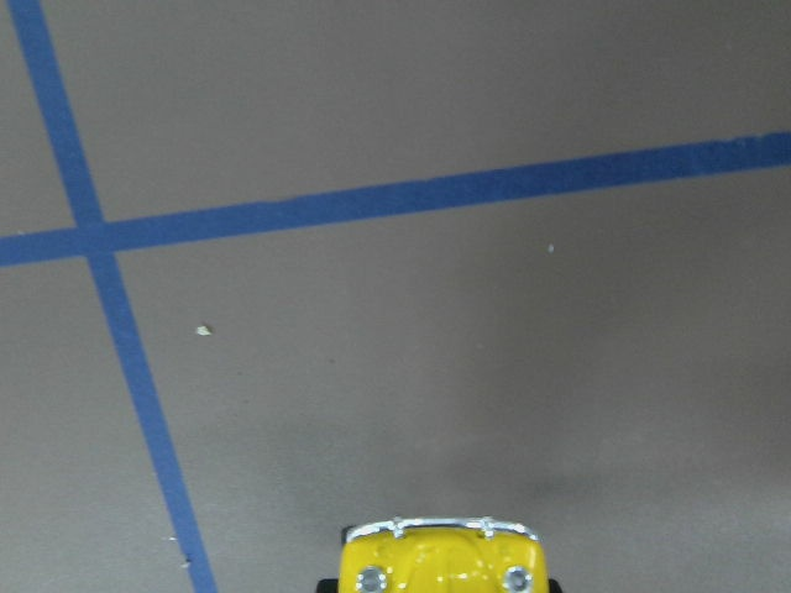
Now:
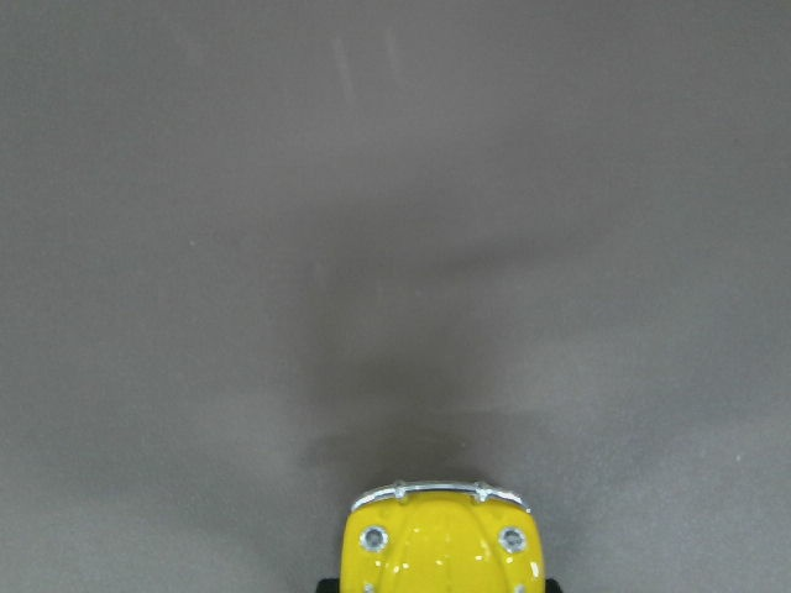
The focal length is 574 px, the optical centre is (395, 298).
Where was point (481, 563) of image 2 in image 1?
out of view
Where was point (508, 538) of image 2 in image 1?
moved
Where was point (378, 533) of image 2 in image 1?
moved
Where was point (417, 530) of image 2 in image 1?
moved
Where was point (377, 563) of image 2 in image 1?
out of view
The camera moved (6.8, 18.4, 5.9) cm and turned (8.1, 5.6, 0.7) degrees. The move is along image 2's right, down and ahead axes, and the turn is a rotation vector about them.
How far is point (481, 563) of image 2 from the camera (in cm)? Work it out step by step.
Same point in image 1: out of view, so can't triangulate
Depth ≈ 13.4 cm
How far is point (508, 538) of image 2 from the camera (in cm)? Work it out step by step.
Same point in image 1: it moved, so can't triangulate
Depth ≈ 13.8 cm
